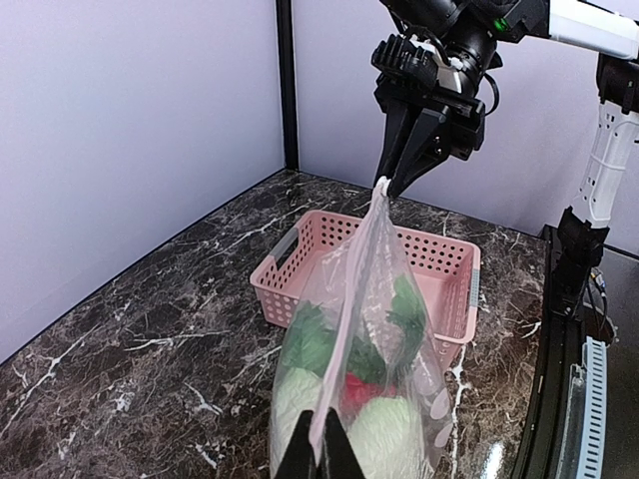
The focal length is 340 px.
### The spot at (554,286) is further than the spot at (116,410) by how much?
approximately 5.4 in

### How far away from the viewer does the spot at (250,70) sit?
approximately 30.3 in

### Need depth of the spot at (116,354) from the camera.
approximately 17.3 in

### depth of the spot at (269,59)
approximately 31.9 in

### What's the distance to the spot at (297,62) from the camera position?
approximately 33.5 in

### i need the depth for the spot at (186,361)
approximately 17.2 in

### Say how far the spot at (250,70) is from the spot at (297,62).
approximately 6.1 in

